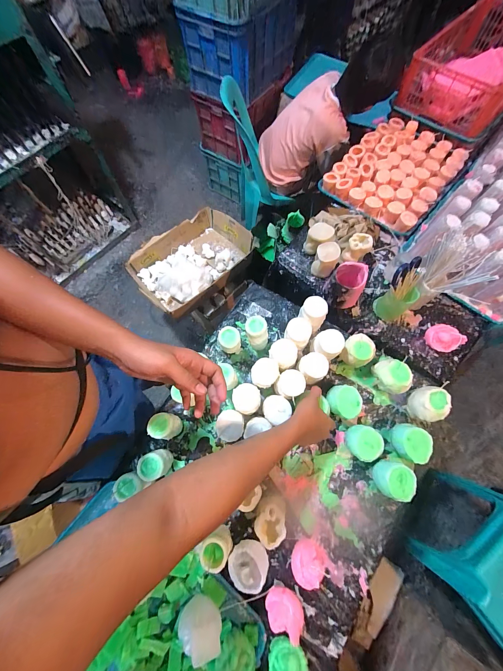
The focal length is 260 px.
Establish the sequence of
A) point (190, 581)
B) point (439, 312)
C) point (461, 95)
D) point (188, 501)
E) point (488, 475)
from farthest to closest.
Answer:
point (488, 475)
point (461, 95)
point (439, 312)
point (190, 581)
point (188, 501)

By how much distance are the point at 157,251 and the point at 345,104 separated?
0.910m

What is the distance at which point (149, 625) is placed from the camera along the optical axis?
1.586 ft

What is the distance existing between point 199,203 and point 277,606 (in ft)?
6.269

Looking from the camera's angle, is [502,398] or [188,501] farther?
[502,398]

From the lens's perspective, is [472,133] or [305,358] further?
[472,133]

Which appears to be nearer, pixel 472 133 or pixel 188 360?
pixel 188 360

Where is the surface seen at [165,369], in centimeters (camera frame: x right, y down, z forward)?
(-10.8, 4.3, 32.3)

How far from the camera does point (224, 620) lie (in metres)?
0.497

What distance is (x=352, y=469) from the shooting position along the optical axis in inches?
23.29

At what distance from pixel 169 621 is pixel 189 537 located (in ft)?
1.186

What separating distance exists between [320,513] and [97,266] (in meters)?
1.653

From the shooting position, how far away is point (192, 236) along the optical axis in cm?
122.6

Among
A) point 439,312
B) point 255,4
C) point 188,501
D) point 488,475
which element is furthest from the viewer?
point 488,475

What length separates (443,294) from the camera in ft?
2.391

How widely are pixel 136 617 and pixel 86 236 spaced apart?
1699 mm

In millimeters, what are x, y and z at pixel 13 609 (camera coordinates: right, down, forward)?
(-162, 186, 174)

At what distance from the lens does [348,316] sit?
73.0cm

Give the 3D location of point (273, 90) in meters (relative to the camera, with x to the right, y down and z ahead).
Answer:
(0.111, -1.236, 1.296)

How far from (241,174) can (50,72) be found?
847mm

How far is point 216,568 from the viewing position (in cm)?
45.2

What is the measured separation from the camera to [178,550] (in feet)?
0.969

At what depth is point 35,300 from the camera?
12.79 inches
